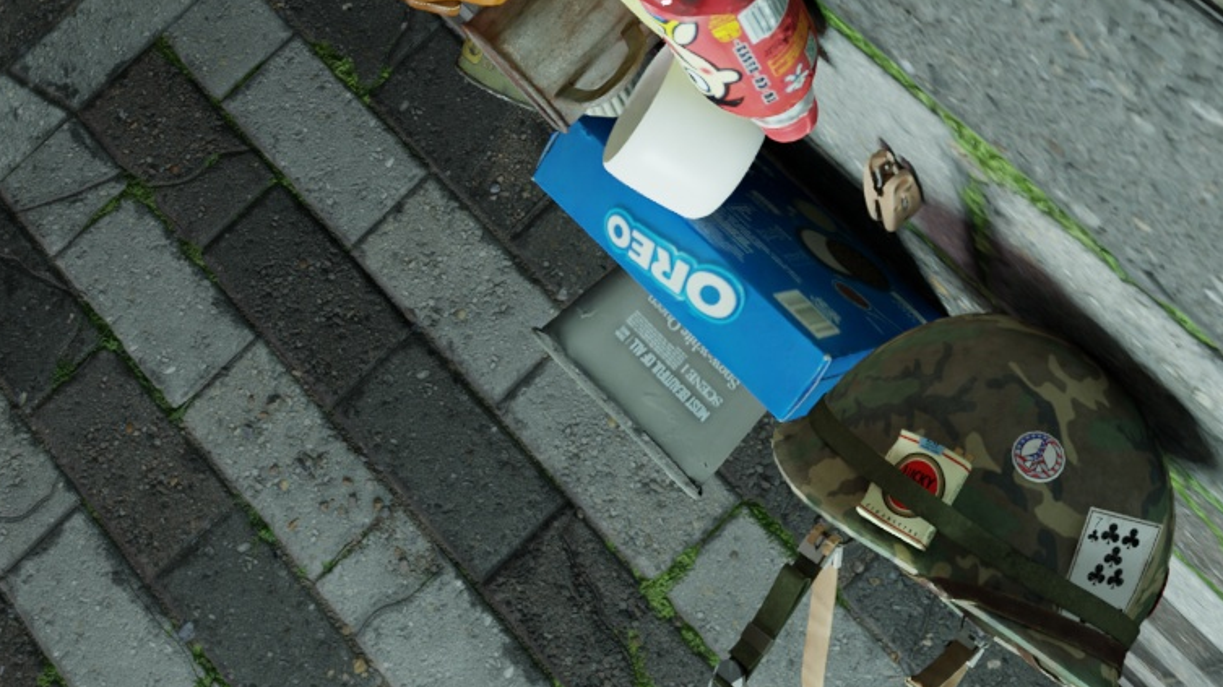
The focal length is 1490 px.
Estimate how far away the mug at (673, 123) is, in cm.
88.5
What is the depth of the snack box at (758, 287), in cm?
98.1
